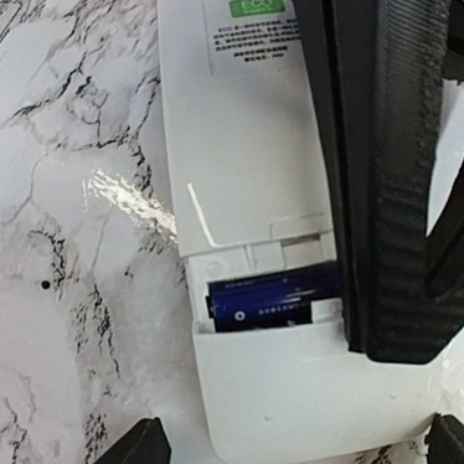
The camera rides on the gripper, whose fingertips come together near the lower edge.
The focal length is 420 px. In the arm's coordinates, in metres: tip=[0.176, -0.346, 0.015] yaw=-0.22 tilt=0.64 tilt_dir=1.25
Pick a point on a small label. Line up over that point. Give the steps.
Small label: pixel (256, 5)
Spot straight below the gripper: (297, 442)
Offset right in the picture ≈ -0.009 m
Offset up in the picture ≈ 0.113 m
Picture right, in the arm's axes = (cos(yaw), sin(yaw)) = (cos(-0.22), sin(-0.22)) = (0.976, -0.218)
Picture up, in the arm's axes = (-sin(yaw), cos(yaw)) = (0.218, 0.976)
Move = offset right * picture right + offset up * picture up = -0.009 * (0.976, -0.218) + 0.113 * (0.218, 0.976) = (0.016, 0.112) m
Goal = tip + move = (0.176, -0.346) + (0.016, 0.112) = (0.192, -0.234) m
Length of the move = sqrt(0.016^2 + 0.112^2) = 0.113 m
Lined up already (within 0.02 m)? 0.113 >= 0.02, so no
